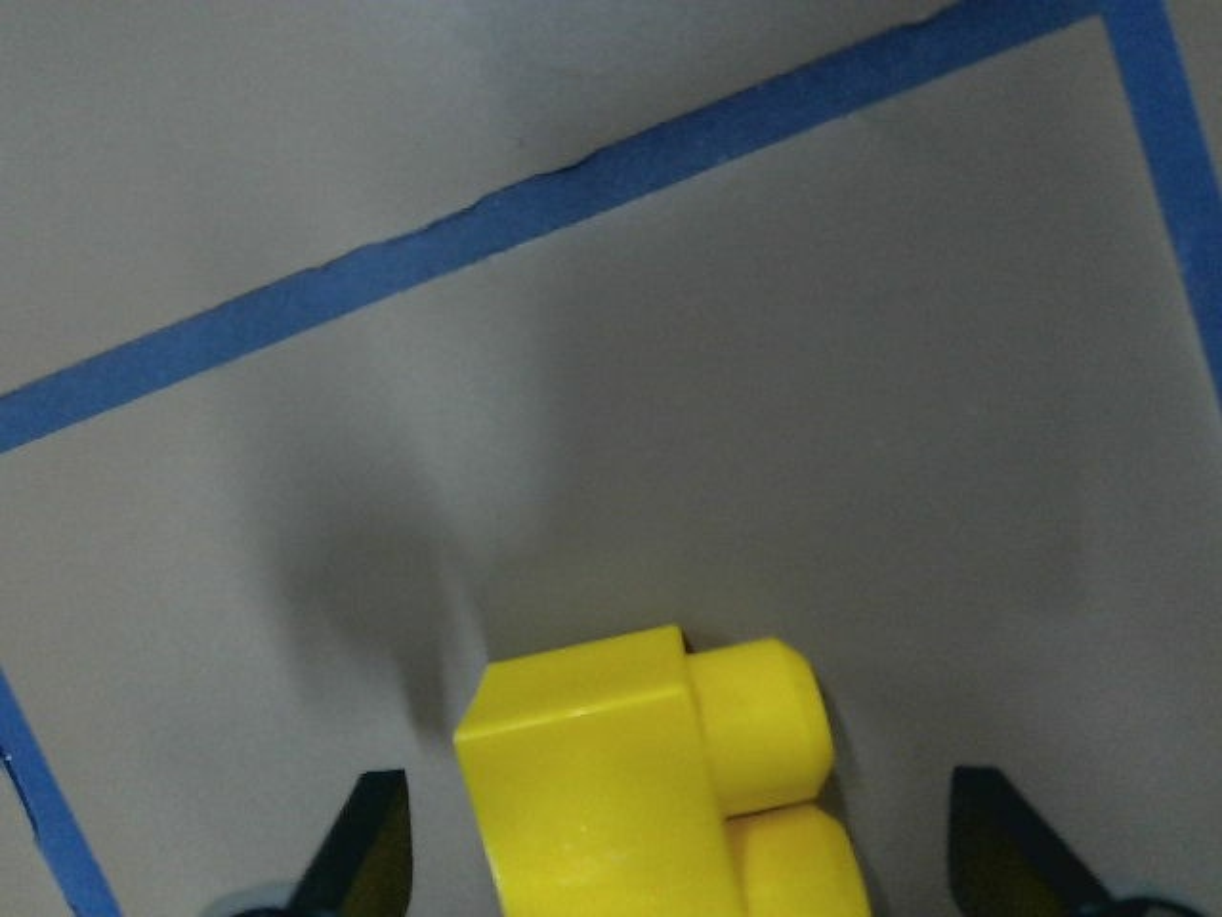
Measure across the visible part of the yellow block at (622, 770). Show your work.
Physical size ≈ 5.8 cm
Endpoints: (463, 770), (831, 770)
Apparent size = 831 - 463 = 368 px
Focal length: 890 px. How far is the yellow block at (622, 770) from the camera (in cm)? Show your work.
Distance = focal length × physical size / apparent size = 890 × 5.8 / 368 = 14.0 cm
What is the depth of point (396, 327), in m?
0.158
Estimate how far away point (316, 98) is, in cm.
15.3
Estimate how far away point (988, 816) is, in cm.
12.9
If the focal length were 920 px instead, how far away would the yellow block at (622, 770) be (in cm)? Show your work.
Distance = focal length × physical size / apparent size = 920 × 5.8 / 368 = 14.5 cm
